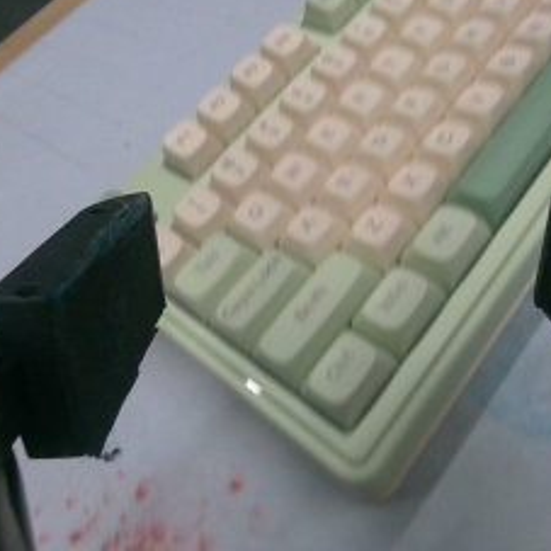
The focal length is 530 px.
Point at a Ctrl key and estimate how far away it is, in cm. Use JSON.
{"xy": [350, 375], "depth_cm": 13.3}
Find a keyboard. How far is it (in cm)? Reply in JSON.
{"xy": [355, 173], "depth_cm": 16.8}
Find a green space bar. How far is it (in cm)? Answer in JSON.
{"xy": [513, 156], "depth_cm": 15.6}
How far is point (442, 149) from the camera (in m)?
0.163
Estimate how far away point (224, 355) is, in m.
0.153
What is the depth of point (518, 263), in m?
0.147
